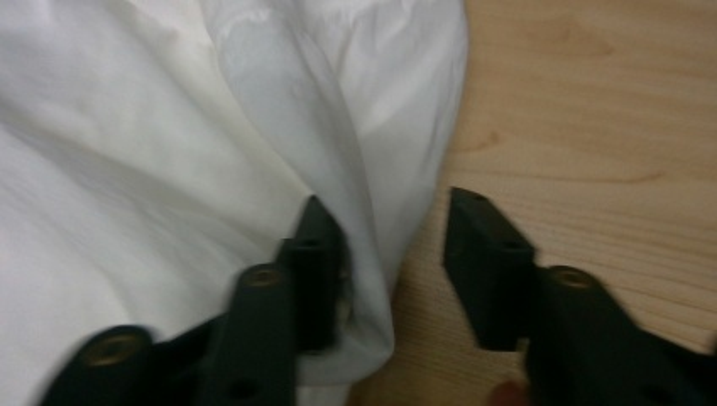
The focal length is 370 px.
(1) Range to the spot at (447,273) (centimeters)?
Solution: Approx. 9.8 centimeters.
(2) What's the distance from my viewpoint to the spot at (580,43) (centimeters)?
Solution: Approx. 17.1 centimeters.
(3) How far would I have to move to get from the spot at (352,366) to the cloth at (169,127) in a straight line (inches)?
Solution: Approx. 4.4 inches.
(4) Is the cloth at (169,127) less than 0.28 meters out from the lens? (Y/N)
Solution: Y.
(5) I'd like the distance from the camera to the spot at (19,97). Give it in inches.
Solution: Approx. 6.1 inches.
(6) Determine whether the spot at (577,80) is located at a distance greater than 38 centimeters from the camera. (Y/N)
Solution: N.
